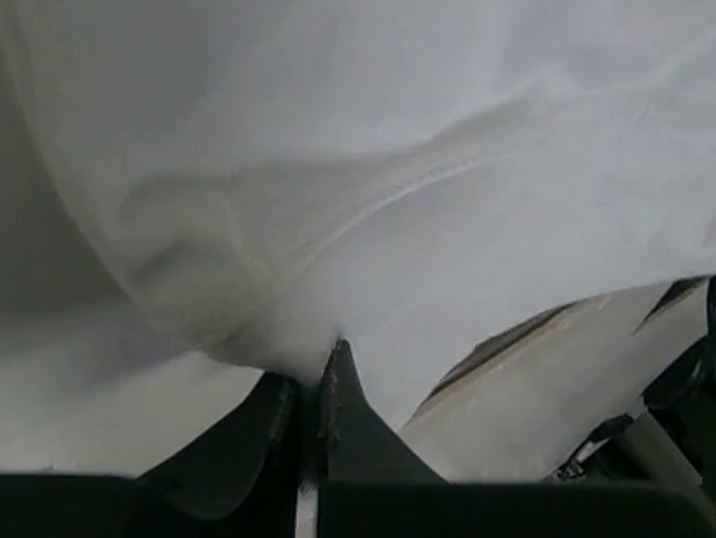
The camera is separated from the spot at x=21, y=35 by 9 cm.
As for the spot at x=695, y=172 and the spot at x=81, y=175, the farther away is the spot at x=695, y=172.
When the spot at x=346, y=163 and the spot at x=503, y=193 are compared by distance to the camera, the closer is the spot at x=346, y=163.
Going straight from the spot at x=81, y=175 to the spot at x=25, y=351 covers 4 cm.
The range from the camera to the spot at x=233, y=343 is 14 cm.
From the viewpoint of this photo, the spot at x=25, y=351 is 12 cm away.
